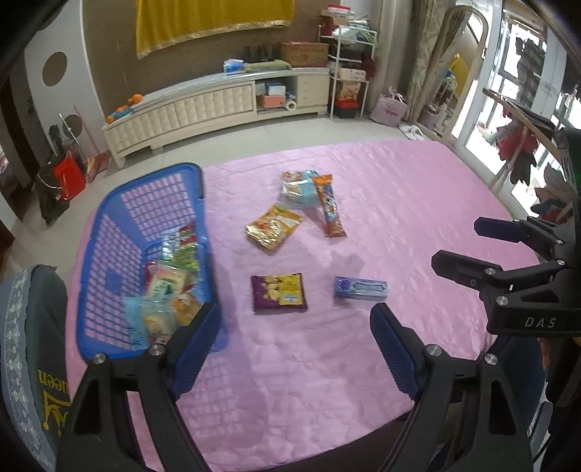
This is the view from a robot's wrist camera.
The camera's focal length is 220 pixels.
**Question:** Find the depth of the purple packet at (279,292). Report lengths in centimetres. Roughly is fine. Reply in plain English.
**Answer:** The range from the camera to the purple packet at (279,292) is 30 cm.

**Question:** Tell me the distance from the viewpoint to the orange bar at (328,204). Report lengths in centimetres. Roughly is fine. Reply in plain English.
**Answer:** The orange bar at (328,204) sits 35 cm from the camera.

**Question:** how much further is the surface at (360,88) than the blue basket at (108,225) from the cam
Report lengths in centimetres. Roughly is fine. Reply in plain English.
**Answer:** The surface at (360,88) is farther from the camera than the blue basket at (108,225) by 118 cm.

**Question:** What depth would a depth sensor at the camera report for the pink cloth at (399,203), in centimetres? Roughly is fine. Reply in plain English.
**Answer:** From the viewpoint of this photo, the pink cloth at (399,203) is 42 cm away.

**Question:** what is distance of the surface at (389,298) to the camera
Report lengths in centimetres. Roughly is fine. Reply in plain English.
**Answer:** The surface at (389,298) has a depth from the camera of 30 cm.

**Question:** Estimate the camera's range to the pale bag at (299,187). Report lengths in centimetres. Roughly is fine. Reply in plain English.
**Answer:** From the viewpoint of this photo, the pale bag at (299,187) is 38 cm away.

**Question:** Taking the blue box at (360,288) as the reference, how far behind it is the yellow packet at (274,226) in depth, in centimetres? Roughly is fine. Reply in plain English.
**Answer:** The yellow packet at (274,226) is farther from the camera than the blue box at (360,288) by 7 cm.

